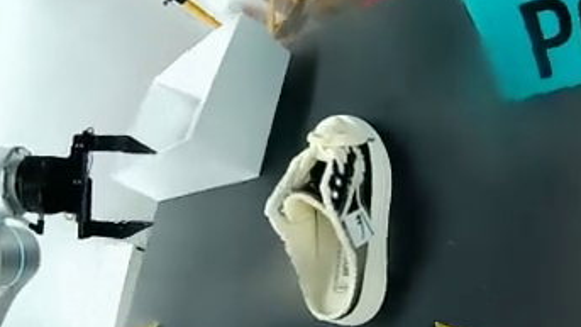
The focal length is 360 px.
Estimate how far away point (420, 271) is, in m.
0.345
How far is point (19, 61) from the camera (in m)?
1.202
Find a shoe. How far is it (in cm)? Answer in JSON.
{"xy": [339, 219], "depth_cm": 33.4}
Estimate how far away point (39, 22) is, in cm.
125.9
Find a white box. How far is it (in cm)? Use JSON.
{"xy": [214, 109], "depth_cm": 53.2}
